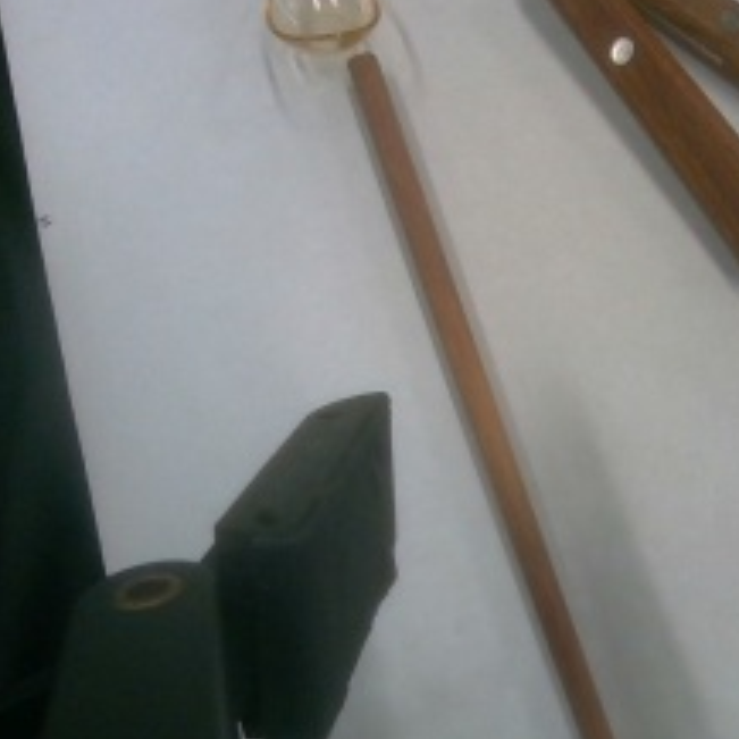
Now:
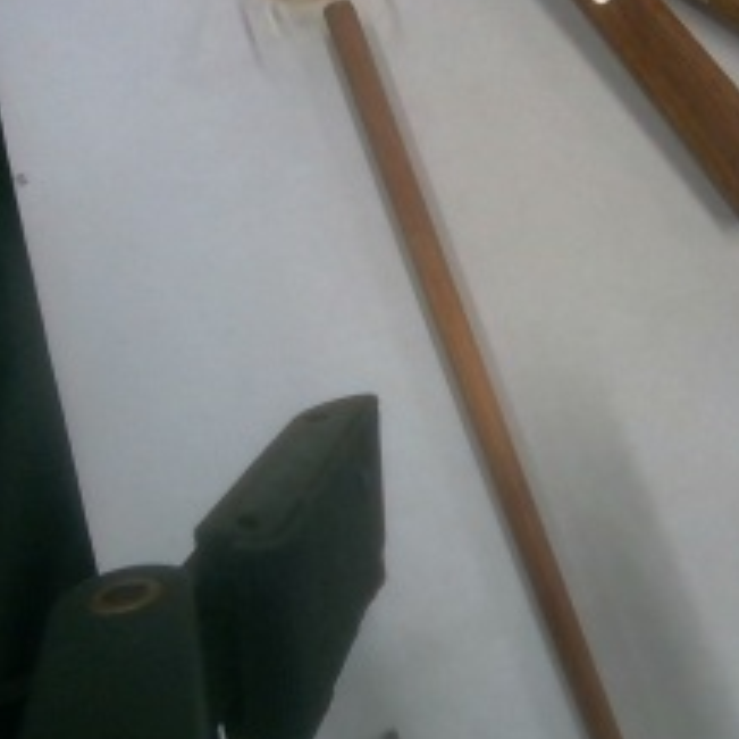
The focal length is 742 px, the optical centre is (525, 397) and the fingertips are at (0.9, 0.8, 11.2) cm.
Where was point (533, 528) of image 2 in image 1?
[535, 544]
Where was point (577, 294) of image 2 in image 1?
[592, 347]
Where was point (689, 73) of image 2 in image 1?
[705, 135]
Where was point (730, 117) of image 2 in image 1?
out of view
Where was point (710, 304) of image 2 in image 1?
[721, 360]
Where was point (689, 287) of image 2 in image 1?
[701, 343]
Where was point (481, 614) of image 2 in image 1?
[491, 660]
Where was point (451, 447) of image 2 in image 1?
[455, 462]
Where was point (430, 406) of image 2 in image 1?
[435, 423]
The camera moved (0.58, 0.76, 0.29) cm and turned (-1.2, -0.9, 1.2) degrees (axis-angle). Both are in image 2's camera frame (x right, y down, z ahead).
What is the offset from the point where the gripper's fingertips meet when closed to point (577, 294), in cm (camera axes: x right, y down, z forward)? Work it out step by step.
Match in image 1: (592, 347)
Lens distortion: small
With the camera's turn undone = (592, 347) rotated by (1.2, 0.9, -1.2) degrees = (603, 330)
Disparity in y = 330 − 294 = 36 px
Pixels from centre = 330 − 397 = -67 px
Depth = (focal length × move down − pixels from centre × move ahead) ÷ disparity = (742 × 0.76 − (-67) × 0.29) ÷ 36 = (563.92 − (-19.43)) ÷ 36 = 583.35 ÷ 36 = 16.2 cm
Right of the camera = (x − centre x) × depth ÷ focal length = (577 − 525) × 16.2 ÷ 742 = 1.1 cm
Down from the camera = (y − centre y) × depth ÷ focal length = (294 − 397) × 16.2 ÷ 742 = -2.2 cm
From the fingertips = (right, down, depth) − fingertips = (1.1, -2.2, 16.2) − (0.9, 0.8, 11.2) = (0.2, -3.0, 5.0) cm
Between the fingers? no
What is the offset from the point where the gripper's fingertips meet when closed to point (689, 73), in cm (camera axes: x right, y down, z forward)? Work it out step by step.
Match in image 1: (705, 135)
Lens distortion: small
With the camera's turn undone = (705, 135) rotated by (1.2, 0.9, -1.2) degrees = (713, 112)
Disparity in y = 112 − 73 = 39 px
Pixels from centre = 112 − 397 = -285 px
Depth = (focal length × move down − pixels from centre × move ahead) ÷ disparity = (742 × 0.76 − (-285) × 0.29) ÷ 39 = (563.92 − (-82.65)) ÷ 39 = 646.57 ÷ 39 = 16.6 cm
Right of the camera = (x − centre x) × depth ÷ focal length = (689 − 525) × 16.6 ÷ 742 = 3.7 cm
Down from the camera = (y − centre y) × depth ÷ focal length = (73 − 397) × 16.6 ÷ 742 = -7.2 cm
From the fingertips = (right, down, depth) − fingertips = (3.7, -7.2, 16.6) − (0.9, 0.8, 11.2) = (2.8, -8.0, 5.4) cm
Between the fingers? no
